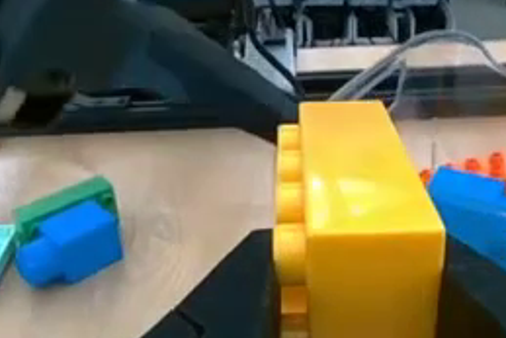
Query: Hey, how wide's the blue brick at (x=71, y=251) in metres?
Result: 0.044
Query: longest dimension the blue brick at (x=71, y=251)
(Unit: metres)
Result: 0.063
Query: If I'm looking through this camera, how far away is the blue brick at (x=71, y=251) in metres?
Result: 0.377
